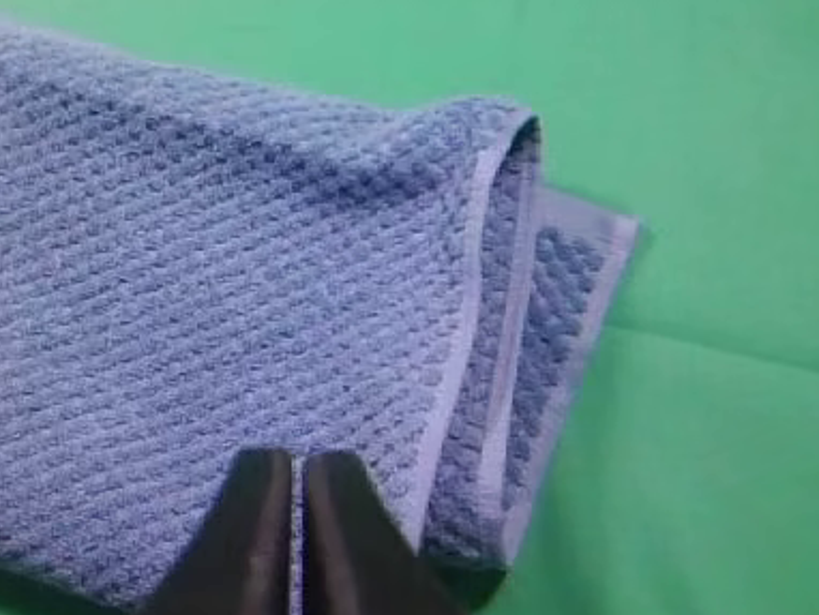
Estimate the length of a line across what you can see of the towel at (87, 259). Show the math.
Real span: about 19.9 cm
Edges: (17, 571), (133, 59)
Apparent span = sqrt((133 - 17)^2 + (571 - 59)^2) = 525 px
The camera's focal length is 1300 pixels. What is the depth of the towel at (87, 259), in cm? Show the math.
Depth = focal length * real span / apparent span = 1300 * 19.9 / 525 = 49.3 cm
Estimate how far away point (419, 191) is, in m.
0.463
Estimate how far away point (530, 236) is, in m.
0.475
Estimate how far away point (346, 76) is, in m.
0.533
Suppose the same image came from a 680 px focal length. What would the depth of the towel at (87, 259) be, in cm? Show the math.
Depth = focal length * real span / apparent span = 680 * 19.9 / 525 = 25.8 cm
